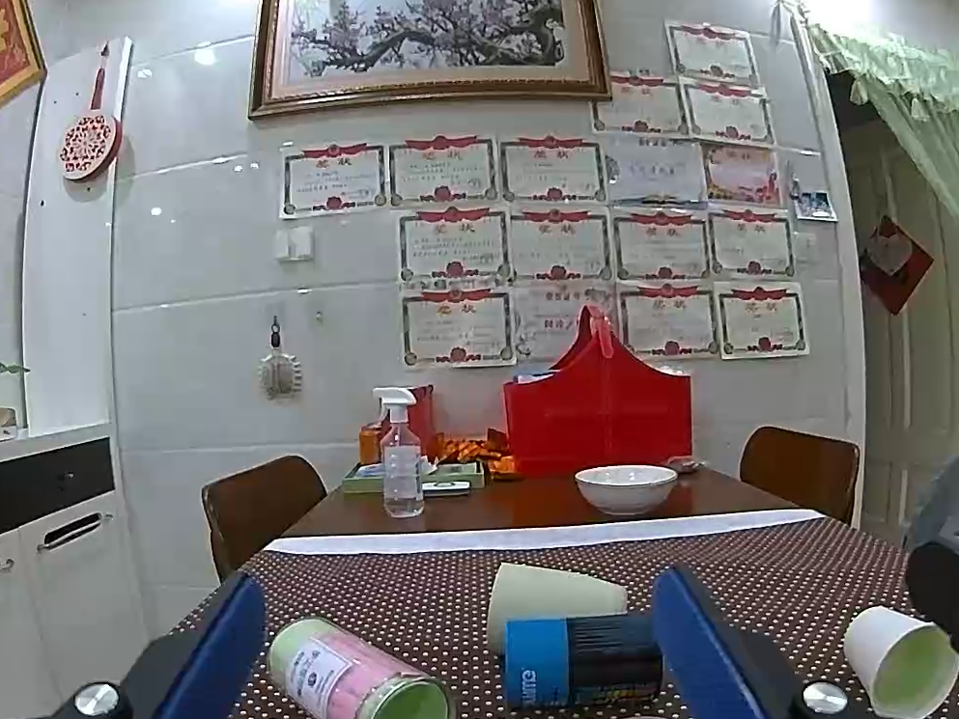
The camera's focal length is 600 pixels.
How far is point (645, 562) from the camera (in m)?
0.682
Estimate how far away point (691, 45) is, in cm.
139.6
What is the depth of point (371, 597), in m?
0.626
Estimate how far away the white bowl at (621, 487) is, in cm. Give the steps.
Physical span ≈ 14.5 cm
Opposite edges: (580, 490), (670, 490)
Span in pixels = 670 − 580 = 90 px
Depth = focal length × physical span / span in pixels = 600 × 14.5 / 90 = 96.7 cm
